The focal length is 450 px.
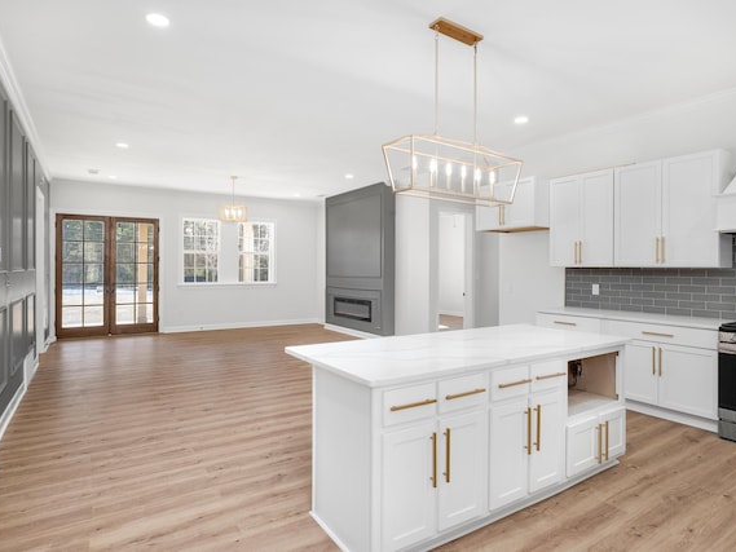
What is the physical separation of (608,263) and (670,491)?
2.30 m

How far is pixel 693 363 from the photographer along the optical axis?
3663 mm

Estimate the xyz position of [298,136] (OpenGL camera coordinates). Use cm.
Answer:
(-80, 160, -514)

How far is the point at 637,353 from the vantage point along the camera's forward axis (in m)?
4.01

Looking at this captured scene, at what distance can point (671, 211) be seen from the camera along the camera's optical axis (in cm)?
396

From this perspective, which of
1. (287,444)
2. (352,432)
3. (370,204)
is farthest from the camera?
(370,204)

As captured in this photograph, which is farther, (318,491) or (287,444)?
(287,444)

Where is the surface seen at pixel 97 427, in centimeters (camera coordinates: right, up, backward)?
(-219, -123, -360)

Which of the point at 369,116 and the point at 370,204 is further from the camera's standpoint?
the point at 370,204

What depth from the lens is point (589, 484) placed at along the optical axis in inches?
108

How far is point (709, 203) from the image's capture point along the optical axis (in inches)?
147

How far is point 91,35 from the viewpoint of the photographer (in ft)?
9.58

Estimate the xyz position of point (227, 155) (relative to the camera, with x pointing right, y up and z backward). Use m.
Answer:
(-1.90, 1.62, -6.01)

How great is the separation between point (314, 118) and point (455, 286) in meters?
7.65

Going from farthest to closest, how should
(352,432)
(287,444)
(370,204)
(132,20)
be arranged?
(370,204) > (287,444) > (132,20) > (352,432)

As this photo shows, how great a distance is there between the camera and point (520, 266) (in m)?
5.60

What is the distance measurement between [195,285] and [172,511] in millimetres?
6997

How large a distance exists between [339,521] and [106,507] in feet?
4.31

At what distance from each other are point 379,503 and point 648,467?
6.96 feet

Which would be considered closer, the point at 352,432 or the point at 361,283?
the point at 352,432

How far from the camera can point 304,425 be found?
3.68 meters

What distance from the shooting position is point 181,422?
3734mm

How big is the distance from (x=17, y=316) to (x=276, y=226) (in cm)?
613
